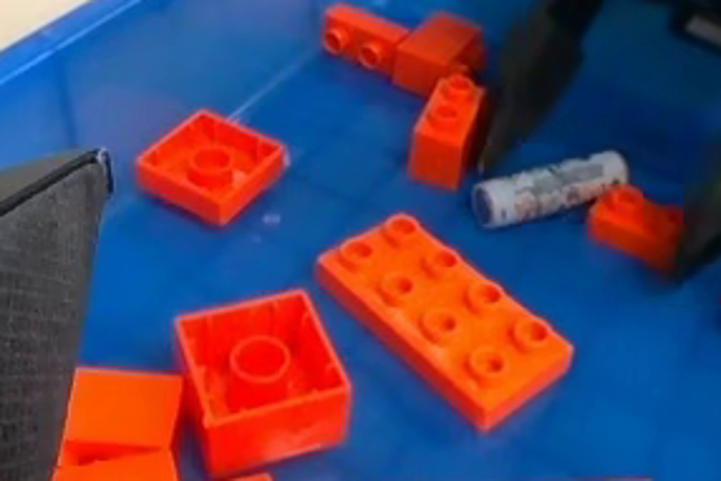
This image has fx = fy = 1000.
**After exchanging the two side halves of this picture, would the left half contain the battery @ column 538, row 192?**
yes

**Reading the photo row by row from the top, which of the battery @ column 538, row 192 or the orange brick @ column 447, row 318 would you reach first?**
the battery

